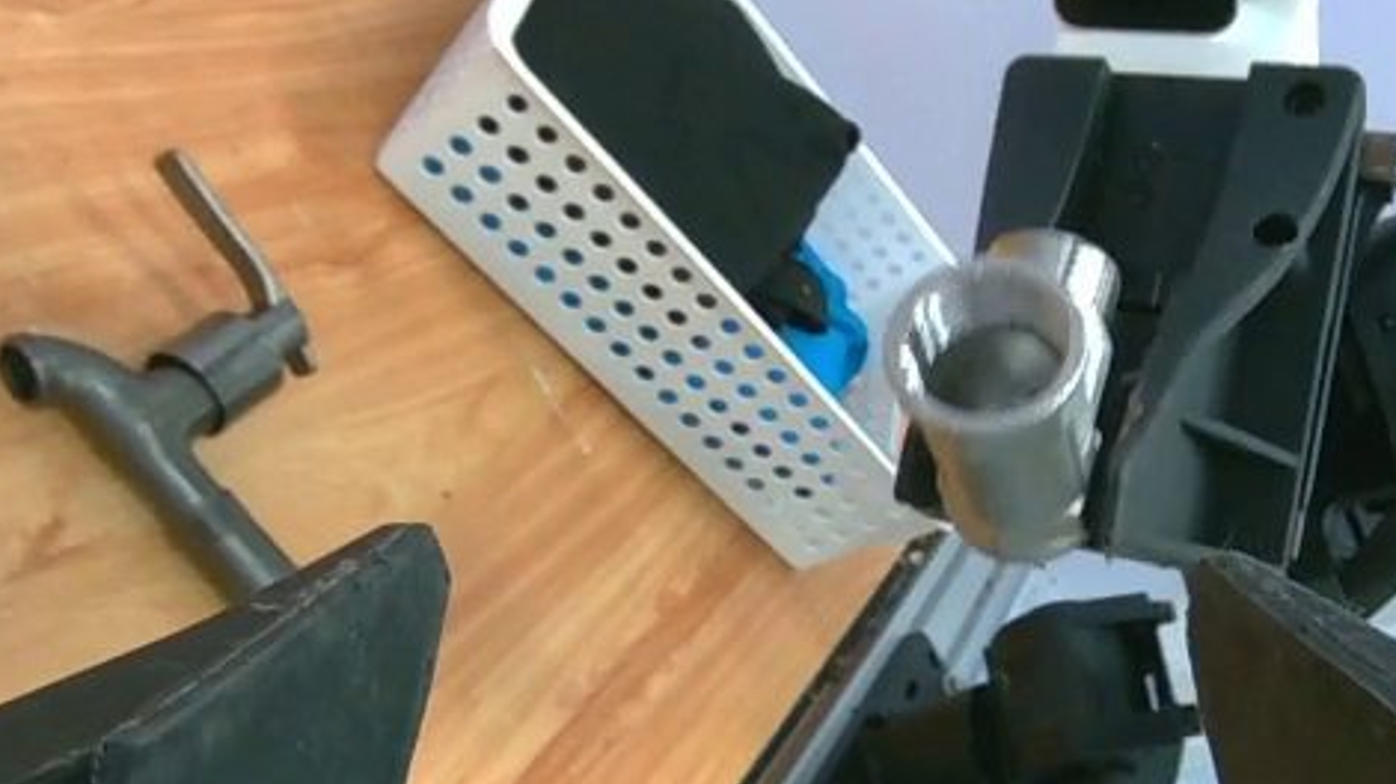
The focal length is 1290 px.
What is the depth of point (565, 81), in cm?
50.2
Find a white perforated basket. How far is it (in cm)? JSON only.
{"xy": [494, 158], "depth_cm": 47.2}
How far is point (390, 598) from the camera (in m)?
0.134
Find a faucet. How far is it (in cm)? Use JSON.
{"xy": [152, 405], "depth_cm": 34.4}
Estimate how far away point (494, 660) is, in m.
0.435
